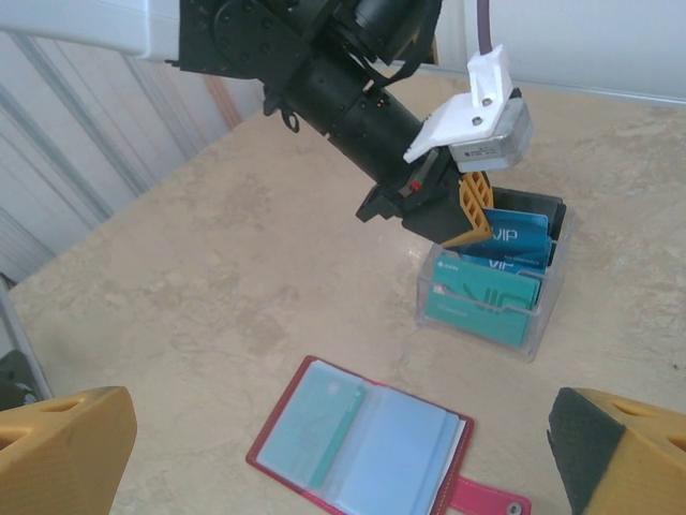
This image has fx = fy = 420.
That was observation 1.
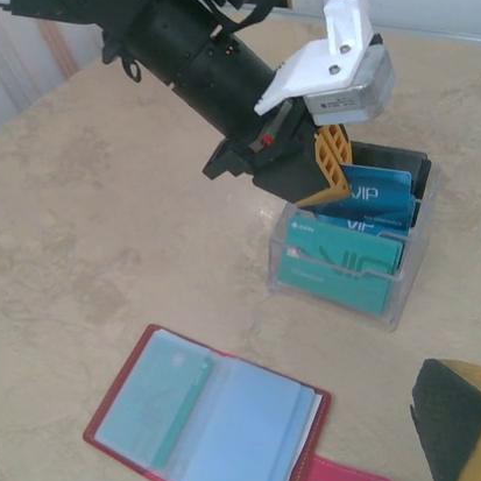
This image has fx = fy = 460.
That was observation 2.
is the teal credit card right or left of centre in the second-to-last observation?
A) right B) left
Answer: A
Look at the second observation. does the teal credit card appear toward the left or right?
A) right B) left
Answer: A
